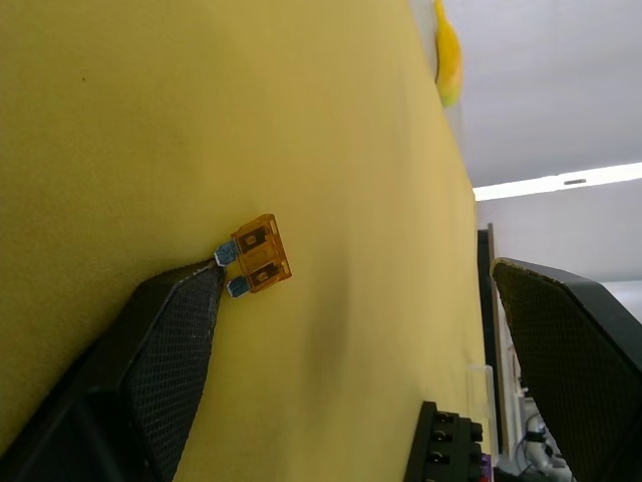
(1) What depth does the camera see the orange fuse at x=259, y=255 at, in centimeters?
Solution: Its depth is about 9.9 centimeters.
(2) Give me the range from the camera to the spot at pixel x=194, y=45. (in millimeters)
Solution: The spot at pixel x=194, y=45 sits about 92 millimeters away.
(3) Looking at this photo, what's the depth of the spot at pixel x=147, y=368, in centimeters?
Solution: I'd say 6.2 centimeters.
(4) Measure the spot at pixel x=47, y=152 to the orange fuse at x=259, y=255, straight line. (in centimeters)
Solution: 4.9 centimeters or so.
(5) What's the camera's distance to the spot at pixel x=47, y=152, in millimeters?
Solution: Maybe 63 millimeters.
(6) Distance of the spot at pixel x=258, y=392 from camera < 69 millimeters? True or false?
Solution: false
